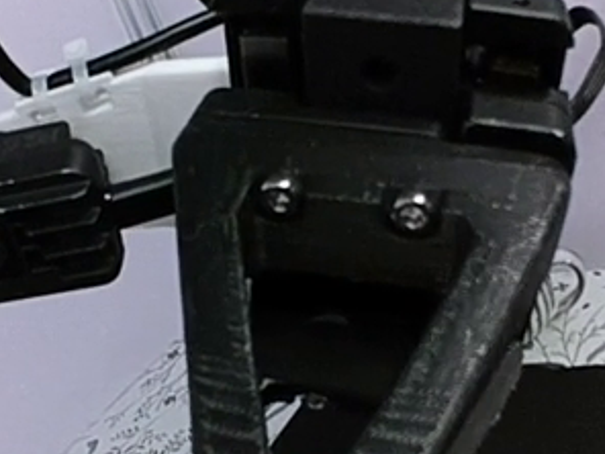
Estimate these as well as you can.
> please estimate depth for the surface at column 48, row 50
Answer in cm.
The distance between the lens and the surface at column 48, row 50 is 68.5 cm.
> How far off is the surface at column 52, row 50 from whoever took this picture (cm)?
The surface at column 52, row 50 has a depth from the camera of 69.0 cm.
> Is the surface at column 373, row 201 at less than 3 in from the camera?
No
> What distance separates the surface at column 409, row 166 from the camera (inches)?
Measured from the camera, the surface at column 409, row 166 is 4.3 in away.
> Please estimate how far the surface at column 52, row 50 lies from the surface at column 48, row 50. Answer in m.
distance from the surface at column 52, row 50 to the surface at column 48, row 50 is roughly 0.006 m
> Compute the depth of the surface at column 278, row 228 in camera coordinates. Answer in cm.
The range from the camera to the surface at column 278, row 228 is 11.4 cm.
